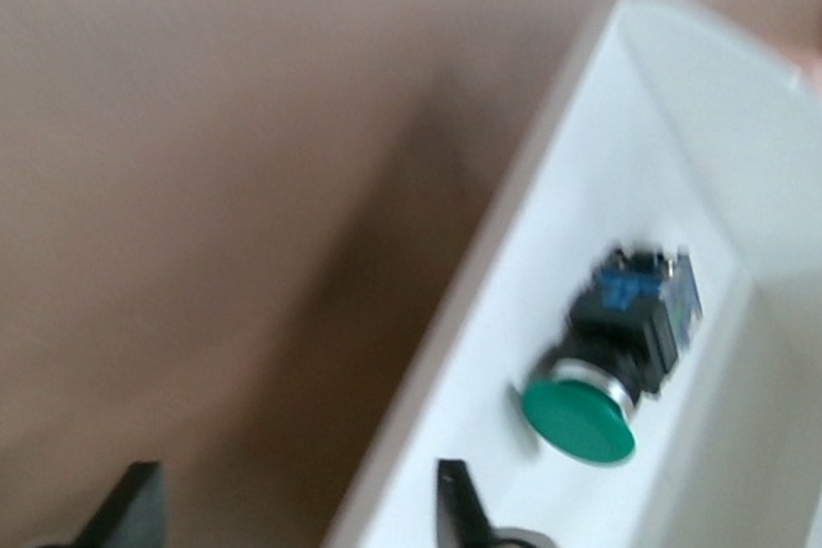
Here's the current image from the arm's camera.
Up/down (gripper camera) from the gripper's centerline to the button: up
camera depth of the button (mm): 234
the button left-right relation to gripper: right
